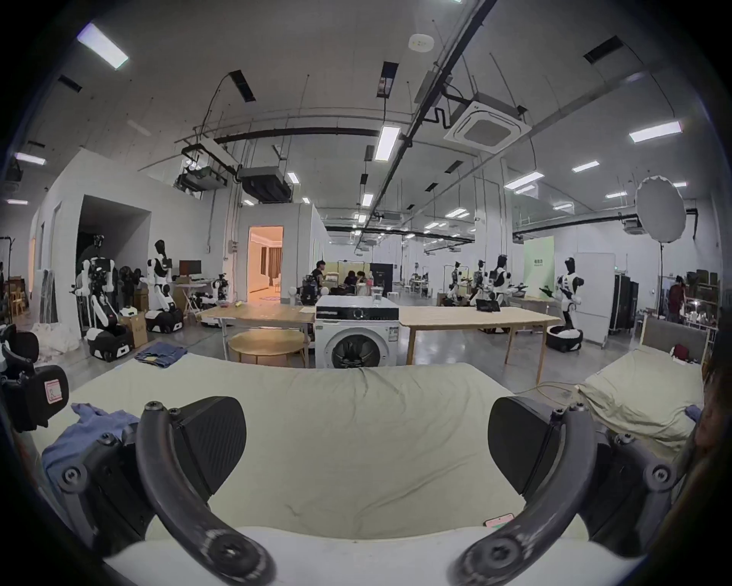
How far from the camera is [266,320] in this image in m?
1.449

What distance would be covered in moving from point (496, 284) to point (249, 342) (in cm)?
429.2

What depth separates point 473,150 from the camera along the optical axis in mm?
5401

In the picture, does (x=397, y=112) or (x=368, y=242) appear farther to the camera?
(x=368, y=242)

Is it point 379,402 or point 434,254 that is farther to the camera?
point 434,254

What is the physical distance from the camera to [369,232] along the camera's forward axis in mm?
7866

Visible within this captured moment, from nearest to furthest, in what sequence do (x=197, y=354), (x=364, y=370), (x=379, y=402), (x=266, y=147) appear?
(x=379, y=402) → (x=364, y=370) → (x=197, y=354) → (x=266, y=147)

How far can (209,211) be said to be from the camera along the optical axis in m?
4.918

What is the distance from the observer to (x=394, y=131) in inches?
113.98

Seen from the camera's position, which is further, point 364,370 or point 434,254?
point 434,254

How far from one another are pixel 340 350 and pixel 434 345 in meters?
2.309

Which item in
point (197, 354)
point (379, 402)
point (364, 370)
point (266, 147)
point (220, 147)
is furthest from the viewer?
point (266, 147)

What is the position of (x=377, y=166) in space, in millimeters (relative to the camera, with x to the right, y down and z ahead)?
(433, -4729, 7254)

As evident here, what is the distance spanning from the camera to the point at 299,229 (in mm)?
6146

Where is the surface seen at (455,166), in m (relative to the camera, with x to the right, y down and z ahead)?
(3.317, -4.693, 6.702)

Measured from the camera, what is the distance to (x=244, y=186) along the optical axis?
4591 millimetres

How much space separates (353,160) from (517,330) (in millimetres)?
7272

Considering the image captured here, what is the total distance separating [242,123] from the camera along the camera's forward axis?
309.9 cm

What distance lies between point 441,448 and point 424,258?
7837 mm

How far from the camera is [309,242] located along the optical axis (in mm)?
6225

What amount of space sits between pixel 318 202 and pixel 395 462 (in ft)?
30.238

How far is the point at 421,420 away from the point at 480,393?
0.355 m

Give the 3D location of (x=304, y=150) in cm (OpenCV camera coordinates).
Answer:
(-204.2, -473.4, 599.9)
